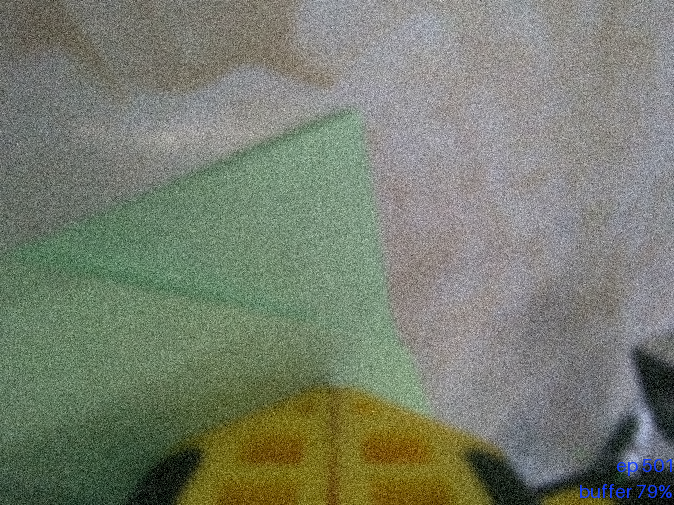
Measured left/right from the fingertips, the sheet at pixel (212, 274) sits 0.020 metres left.
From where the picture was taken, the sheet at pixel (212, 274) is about 0.067 metres away.
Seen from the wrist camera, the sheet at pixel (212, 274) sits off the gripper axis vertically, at 0.040 metres up.
